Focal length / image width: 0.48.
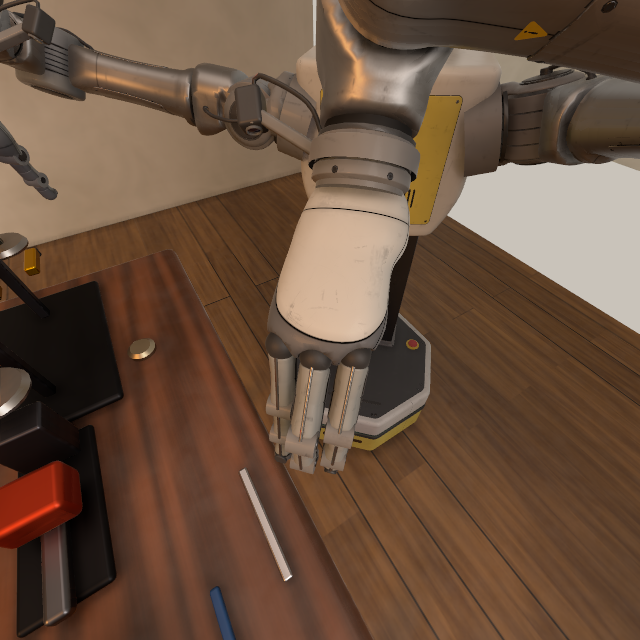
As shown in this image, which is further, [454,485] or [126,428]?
[454,485]

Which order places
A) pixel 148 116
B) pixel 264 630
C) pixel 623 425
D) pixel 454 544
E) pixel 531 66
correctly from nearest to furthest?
pixel 264 630, pixel 454 544, pixel 623 425, pixel 148 116, pixel 531 66

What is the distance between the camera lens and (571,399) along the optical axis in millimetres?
1347

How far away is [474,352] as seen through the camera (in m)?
1.507

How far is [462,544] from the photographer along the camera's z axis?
1.023m

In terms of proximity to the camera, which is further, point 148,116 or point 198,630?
point 148,116

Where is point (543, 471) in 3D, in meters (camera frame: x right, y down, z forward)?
(0.804, 0.545, 1.163)

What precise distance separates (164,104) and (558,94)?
0.616 meters

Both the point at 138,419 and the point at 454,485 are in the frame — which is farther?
the point at 454,485

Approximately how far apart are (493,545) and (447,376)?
614 millimetres

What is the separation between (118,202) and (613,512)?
9.648 ft

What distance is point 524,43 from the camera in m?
0.134

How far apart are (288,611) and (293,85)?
2.304 feet

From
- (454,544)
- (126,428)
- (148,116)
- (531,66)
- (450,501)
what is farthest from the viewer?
(531,66)

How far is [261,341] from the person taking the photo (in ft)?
5.116

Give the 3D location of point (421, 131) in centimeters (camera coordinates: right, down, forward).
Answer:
(16.0, -29.7, 50.9)

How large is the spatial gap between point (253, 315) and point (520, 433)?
128.3 centimetres

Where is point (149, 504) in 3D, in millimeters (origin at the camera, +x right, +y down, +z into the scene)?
(-207, 224, 393)

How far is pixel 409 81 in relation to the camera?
0.156 meters

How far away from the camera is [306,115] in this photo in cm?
53.0

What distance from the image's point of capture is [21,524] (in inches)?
12.50

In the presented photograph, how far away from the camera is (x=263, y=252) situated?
6.619ft

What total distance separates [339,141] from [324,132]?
0.017m
